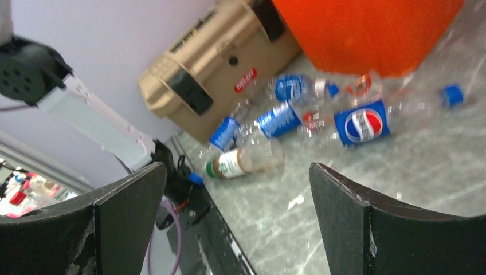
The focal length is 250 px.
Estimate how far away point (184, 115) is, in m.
0.588
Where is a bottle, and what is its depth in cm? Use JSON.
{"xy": [397, 113], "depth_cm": 36.8}
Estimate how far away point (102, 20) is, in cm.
63.9
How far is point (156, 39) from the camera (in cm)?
71.3
